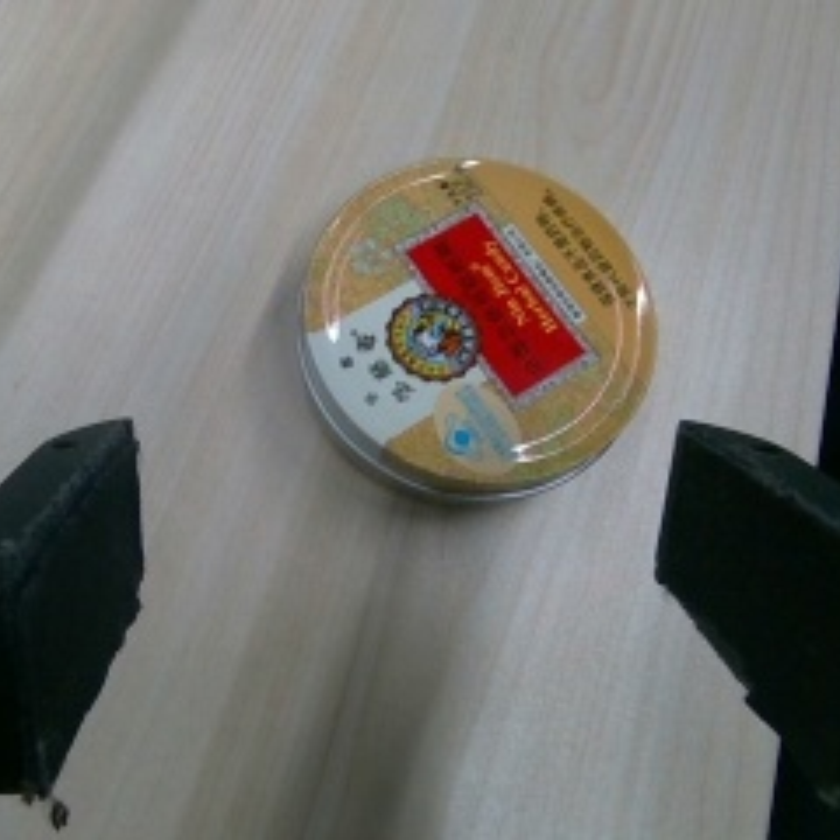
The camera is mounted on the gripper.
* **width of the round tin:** 6.9 cm
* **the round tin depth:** 14.7 cm
